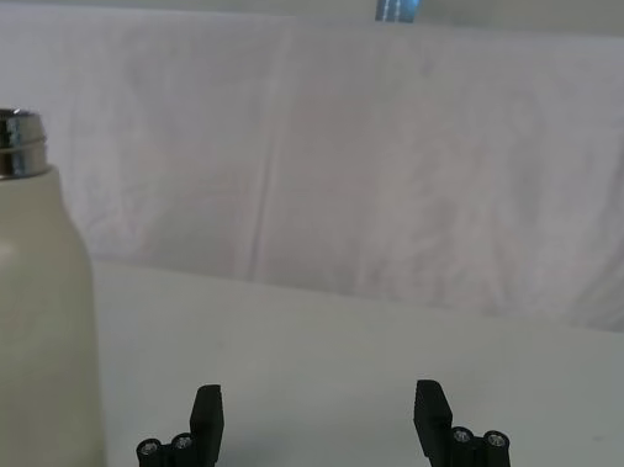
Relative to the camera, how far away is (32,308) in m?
0.179

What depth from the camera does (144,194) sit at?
2.110 ft

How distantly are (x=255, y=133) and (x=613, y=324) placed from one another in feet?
1.634

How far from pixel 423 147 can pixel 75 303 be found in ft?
1.502

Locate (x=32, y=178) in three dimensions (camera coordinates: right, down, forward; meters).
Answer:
(-0.105, -0.021, 0.179)

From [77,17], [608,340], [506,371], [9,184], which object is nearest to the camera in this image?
[9,184]

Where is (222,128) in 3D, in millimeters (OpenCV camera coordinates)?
(-111, -129, 599)

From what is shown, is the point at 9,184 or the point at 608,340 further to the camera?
the point at 608,340

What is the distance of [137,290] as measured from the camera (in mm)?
549

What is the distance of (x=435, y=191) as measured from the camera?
58.5 cm

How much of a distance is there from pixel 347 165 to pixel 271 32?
176mm

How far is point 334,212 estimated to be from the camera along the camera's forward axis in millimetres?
609

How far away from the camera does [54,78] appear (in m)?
0.620

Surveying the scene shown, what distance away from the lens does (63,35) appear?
1.976ft

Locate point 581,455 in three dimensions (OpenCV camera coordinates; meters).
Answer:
(0.194, 0.160, 0.350)

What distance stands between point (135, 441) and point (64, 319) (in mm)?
176

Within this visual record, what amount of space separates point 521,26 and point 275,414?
2.199ft

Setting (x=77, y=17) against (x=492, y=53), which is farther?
(x=77, y=17)

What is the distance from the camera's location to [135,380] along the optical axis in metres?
0.393

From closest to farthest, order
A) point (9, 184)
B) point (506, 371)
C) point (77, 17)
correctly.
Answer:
point (9, 184)
point (506, 371)
point (77, 17)

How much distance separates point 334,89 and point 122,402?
397 mm

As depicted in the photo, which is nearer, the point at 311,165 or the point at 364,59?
the point at 364,59

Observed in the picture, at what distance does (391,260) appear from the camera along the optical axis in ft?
2.028
